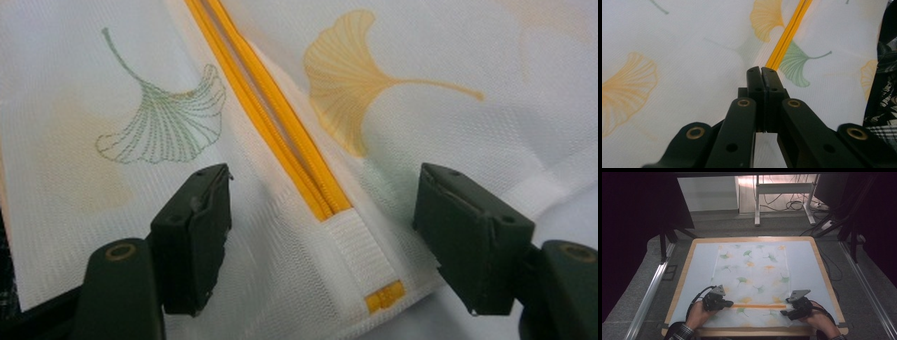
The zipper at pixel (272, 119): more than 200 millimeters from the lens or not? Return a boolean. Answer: False
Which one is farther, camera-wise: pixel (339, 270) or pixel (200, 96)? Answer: Pixel (200, 96).
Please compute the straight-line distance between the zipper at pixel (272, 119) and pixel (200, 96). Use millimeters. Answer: 32 millimeters.
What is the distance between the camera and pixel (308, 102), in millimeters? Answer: 123 millimeters.
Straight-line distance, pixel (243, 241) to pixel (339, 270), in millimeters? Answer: 28 millimeters.
